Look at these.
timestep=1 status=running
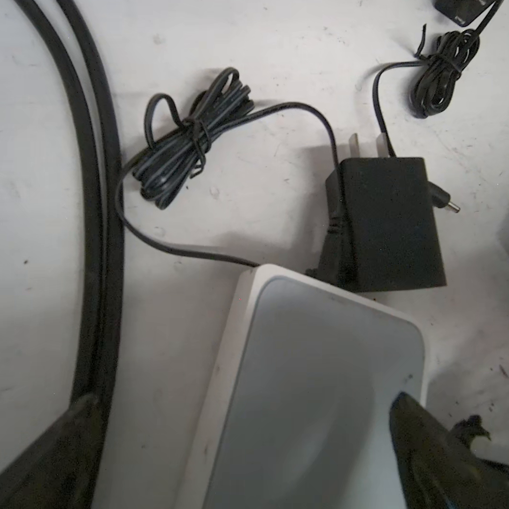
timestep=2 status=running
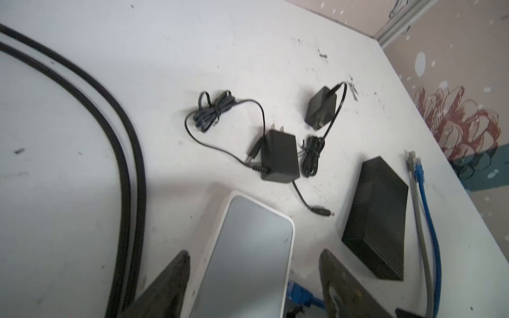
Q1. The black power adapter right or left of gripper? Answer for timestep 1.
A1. right

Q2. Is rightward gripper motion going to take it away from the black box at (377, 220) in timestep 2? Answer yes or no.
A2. no

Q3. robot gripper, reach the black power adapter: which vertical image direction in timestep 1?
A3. up

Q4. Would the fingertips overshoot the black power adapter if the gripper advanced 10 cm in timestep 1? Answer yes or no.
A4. yes

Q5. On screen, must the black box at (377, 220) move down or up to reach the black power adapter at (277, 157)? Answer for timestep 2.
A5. up

